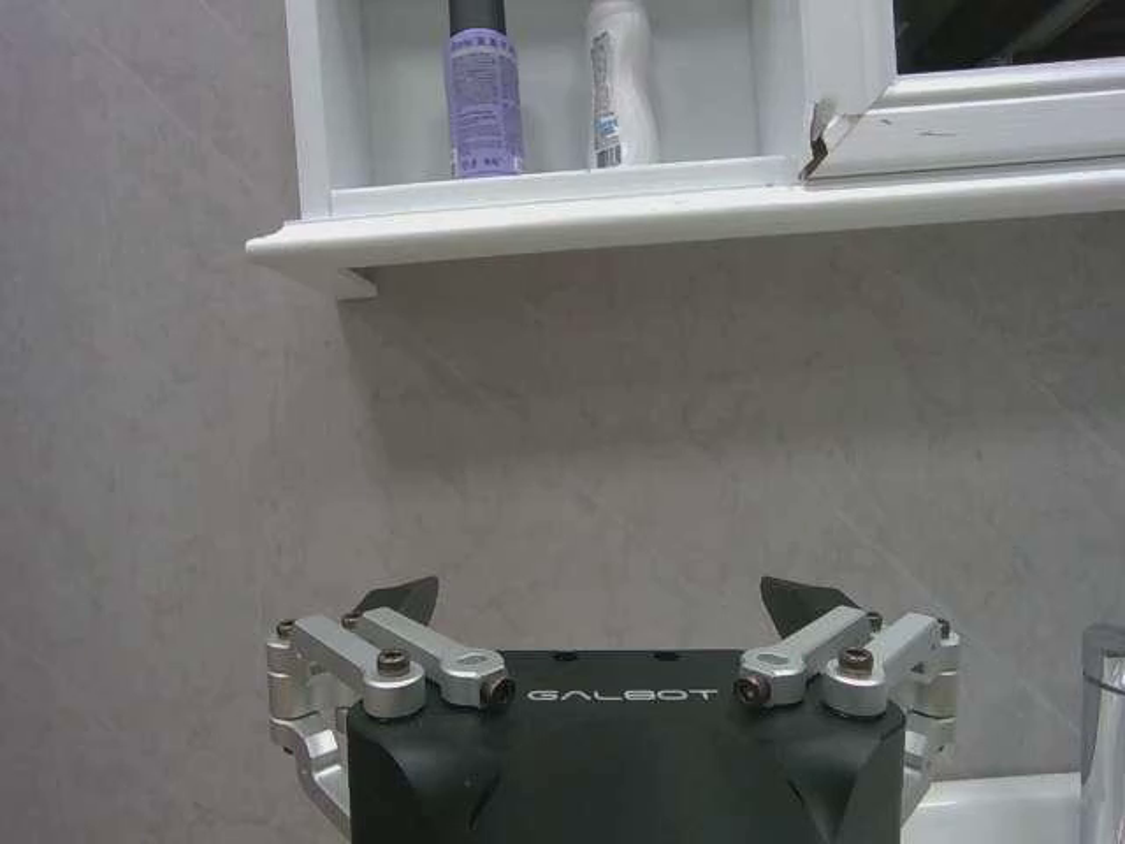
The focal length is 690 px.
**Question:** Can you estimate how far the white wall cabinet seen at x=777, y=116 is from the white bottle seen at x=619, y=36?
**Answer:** Close to 11cm.

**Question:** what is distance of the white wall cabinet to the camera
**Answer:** That's 42cm.

